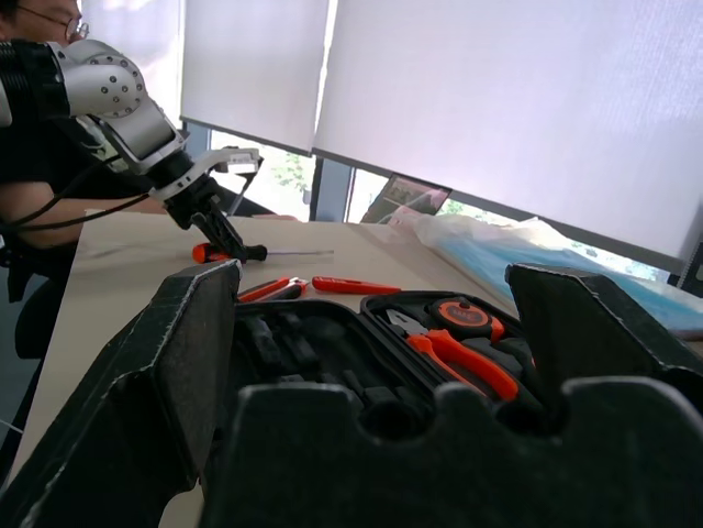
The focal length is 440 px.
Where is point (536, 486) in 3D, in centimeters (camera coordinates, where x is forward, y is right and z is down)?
(4.0, 1.8, 2.1)

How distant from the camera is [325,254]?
590 mm

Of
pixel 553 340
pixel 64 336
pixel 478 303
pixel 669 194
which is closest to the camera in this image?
pixel 553 340

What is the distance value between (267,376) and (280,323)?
0.058 meters

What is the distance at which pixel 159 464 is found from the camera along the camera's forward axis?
0.063 m

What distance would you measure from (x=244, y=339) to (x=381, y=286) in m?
0.213

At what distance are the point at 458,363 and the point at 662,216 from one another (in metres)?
0.723

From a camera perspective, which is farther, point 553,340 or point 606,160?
point 606,160

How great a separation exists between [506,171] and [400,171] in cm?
34.1

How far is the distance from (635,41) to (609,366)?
3.325 feet

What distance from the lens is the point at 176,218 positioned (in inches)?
17.77

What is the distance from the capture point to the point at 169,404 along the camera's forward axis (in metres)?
0.060

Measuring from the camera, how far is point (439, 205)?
1009mm

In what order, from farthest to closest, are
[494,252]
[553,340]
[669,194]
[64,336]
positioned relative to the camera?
1. [669,194]
2. [494,252]
3. [64,336]
4. [553,340]

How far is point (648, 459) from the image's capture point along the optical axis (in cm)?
4.3

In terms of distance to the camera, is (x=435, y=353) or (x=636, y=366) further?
(x=435, y=353)

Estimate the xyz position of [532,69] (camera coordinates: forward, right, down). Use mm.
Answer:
(978, 421, -436)

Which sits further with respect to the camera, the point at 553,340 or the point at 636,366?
the point at 553,340

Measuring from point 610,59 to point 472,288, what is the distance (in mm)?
650

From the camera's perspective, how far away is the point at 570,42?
0.909 m

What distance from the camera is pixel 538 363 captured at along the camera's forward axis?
8.9 centimetres

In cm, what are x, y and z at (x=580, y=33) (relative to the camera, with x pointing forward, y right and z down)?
(89.4, 48.6, -47.5)

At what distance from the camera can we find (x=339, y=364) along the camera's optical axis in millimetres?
305
